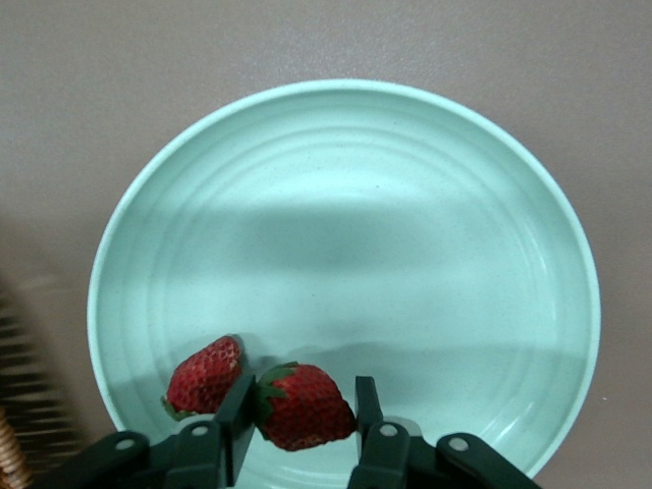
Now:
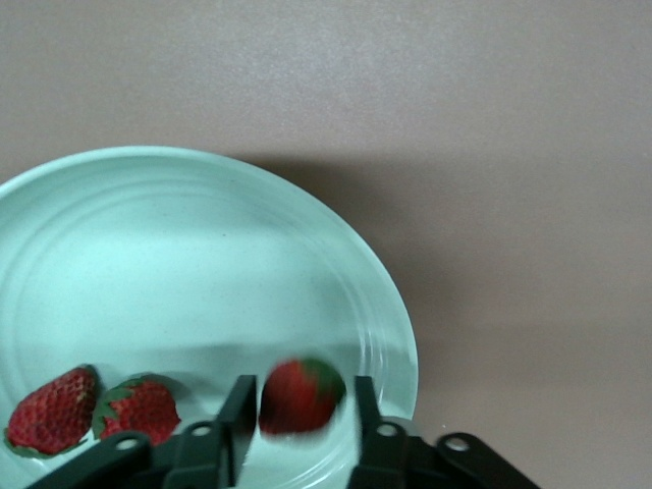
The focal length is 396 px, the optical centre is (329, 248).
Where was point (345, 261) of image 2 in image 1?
[511, 201]
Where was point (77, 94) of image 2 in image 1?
[238, 53]
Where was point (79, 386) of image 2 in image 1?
[231, 353]
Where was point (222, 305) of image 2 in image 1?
[373, 262]
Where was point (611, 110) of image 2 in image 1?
out of view
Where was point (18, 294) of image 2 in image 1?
[173, 258]
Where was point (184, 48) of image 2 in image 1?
out of view
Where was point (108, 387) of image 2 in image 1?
[252, 358]
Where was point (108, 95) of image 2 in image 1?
[266, 51]
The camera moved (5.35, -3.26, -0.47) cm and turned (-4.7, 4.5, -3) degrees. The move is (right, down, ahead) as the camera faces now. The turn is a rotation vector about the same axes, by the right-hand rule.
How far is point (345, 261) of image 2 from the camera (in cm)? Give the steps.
In image 1: (511, 201)
Lens distortion: small
Corrected for the turn = (511, 201) rotated by (4.7, -4.5, 3) degrees = (479, 178)
Parallax in x = 479 - 345 = 134 px
Pixels from centre = 479 - 329 = 150 px
Depth = (focal length × move right - pixels from centre × move ahead) / parallax = (396 × 5.35 - 150 × (-0.47)) / 134 = (2118.6 - (-70.5)) / 134 = 2189.1 / 134 = 16.3 cm
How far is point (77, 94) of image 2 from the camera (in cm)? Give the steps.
In image 1: (238, 53)
Lens distortion: small
Corrected for the turn = (238, 53) rotated by (4.7, -4.5, 3) degrees = (211, 0)
Parallax in x = 211 - 77 = 134 px
Pixels from centre = 211 - 329 = -118 px
Depth = (focal length × move right - pixels from centre × move ahead) / parallax = (396 × 5.35 - (-118) × (-0.47)) / 134 = (2118.6 - 55.46) / 134 = 2063.14 / 134 = 15.4 cm
